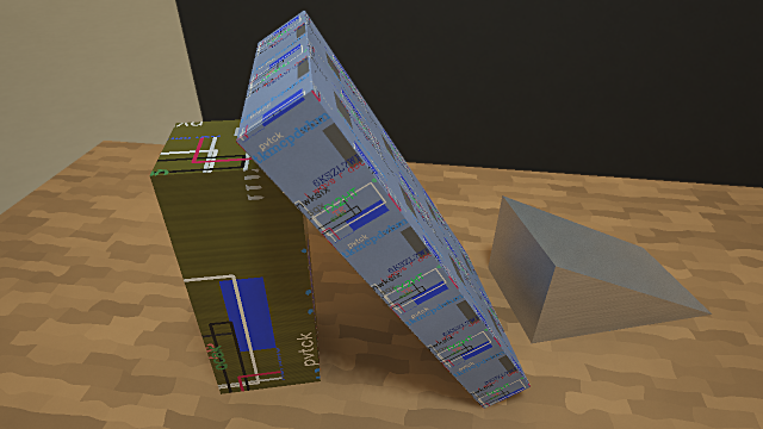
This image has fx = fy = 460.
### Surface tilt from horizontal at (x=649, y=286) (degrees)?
26 deg.

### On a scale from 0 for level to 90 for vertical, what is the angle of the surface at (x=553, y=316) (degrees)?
90 deg.

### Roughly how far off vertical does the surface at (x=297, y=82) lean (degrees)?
58 deg.

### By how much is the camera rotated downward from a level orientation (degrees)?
35 deg.

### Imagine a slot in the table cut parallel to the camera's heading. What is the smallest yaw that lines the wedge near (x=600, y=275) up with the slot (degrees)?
78 deg.

